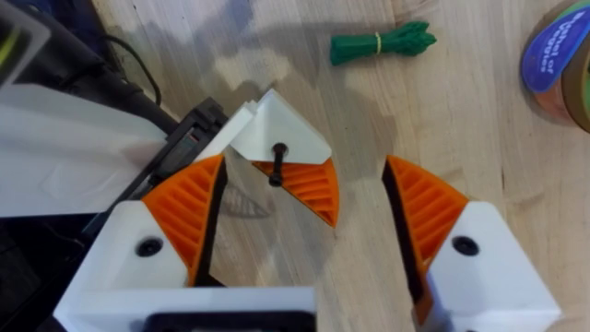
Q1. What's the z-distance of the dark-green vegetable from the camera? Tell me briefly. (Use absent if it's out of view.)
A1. The depth of the dark-green vegetable is 333 millimetres.

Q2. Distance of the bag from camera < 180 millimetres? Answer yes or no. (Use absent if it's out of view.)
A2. absent

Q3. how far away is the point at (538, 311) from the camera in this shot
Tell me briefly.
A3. The estimated depth of the point at (538, 311) from the camera is 95 millimetres.

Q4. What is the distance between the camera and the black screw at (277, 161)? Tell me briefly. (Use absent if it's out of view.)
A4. The camera sees the black screw at (277, 161) at a depth of 201 millimetres.

